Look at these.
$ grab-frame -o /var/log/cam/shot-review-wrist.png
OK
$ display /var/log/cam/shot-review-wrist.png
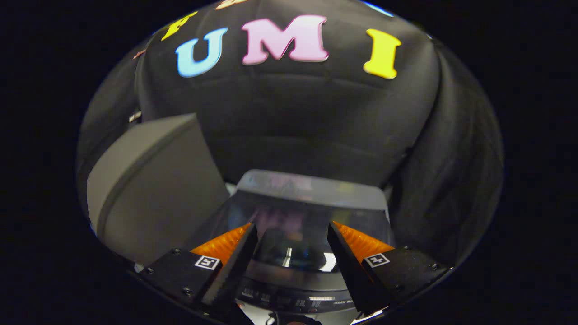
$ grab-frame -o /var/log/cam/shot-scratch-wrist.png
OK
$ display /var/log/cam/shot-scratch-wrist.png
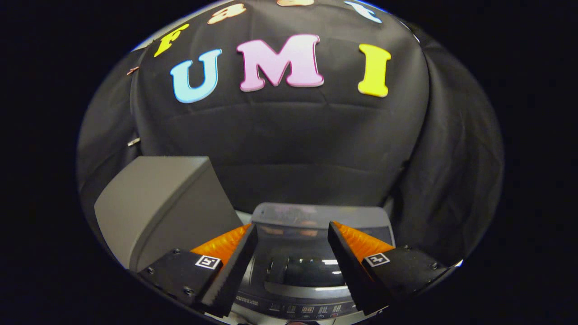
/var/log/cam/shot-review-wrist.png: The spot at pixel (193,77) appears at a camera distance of 45.4 cm.
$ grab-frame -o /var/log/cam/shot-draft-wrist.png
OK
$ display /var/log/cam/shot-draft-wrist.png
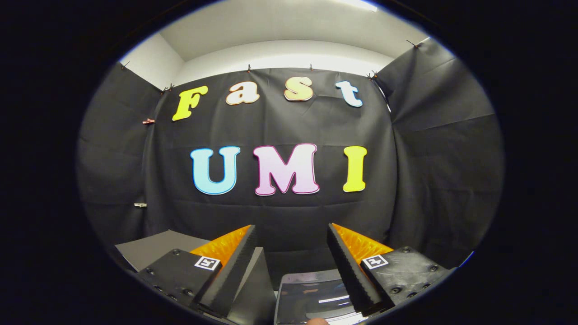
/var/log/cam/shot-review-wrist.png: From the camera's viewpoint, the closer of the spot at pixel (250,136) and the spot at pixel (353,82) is the spot at pixel (353,82).
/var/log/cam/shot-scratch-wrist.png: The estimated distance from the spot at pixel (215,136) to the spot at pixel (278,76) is 43.2 cm.
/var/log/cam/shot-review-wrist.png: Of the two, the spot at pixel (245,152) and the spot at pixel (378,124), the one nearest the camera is the spot at pixel (378,124).
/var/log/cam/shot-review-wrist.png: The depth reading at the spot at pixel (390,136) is 58.0 cm.
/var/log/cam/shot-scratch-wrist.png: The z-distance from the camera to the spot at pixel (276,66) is 43.7 cm.
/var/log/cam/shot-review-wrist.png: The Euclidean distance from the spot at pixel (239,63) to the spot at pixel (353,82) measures 48.4 cm.
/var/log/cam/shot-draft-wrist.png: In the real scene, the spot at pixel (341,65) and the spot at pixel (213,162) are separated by 135.8 cm, point to point.
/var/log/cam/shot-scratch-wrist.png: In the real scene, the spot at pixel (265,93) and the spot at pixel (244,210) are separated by 84.9 cm, point to point.
